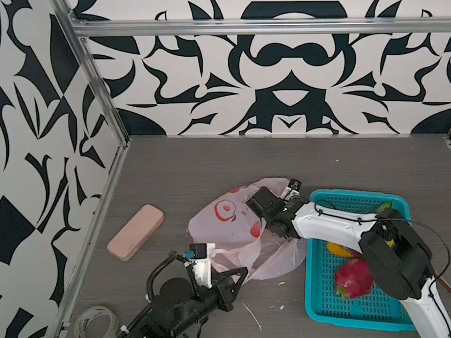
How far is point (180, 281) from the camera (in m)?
0.640
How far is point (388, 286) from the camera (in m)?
0.582
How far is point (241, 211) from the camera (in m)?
0.917
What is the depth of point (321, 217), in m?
0.673
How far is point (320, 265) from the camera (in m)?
0.934
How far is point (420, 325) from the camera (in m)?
0.627
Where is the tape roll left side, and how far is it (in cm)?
(87, 313), 81.4 cm
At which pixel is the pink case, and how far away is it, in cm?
(148, 219), 99.1 cm
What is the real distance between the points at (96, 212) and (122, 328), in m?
0.571
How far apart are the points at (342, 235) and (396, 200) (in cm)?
39.1
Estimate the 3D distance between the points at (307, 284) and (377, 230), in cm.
27.1
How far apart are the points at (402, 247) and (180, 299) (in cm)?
39.5
